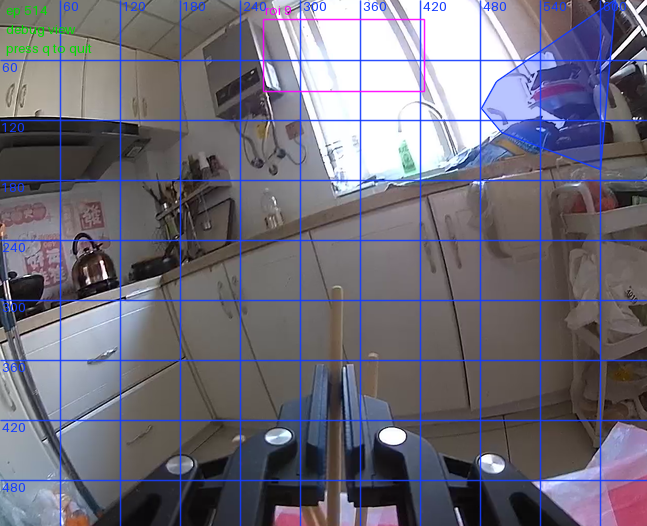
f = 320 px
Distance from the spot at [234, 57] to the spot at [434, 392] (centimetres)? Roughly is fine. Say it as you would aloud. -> one hundred eighty-one centimetres
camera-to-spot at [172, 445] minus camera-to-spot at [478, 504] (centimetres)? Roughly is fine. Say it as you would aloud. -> ninety-nine centimetres
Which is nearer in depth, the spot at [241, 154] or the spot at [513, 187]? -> the spot at [513, 187]
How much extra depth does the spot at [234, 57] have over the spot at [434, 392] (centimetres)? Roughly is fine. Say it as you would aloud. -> fifty-one centimetres
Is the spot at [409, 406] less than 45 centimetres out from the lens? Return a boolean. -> false
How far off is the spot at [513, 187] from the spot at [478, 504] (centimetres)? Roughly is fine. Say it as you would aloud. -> seventy-one centimetres
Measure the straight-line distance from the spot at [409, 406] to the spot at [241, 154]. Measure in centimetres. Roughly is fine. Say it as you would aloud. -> one hundred forty-six centimetres
